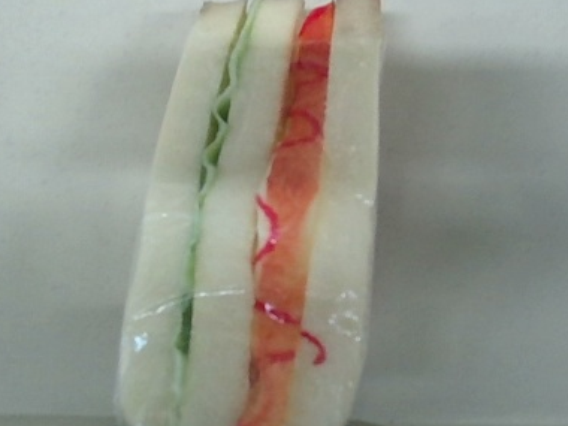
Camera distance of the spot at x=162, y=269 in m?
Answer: ~0.117 m
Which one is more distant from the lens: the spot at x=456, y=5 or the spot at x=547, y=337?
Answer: the spot at x=547, y=337
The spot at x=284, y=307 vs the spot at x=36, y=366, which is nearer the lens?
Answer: the spot at x=284, y=307
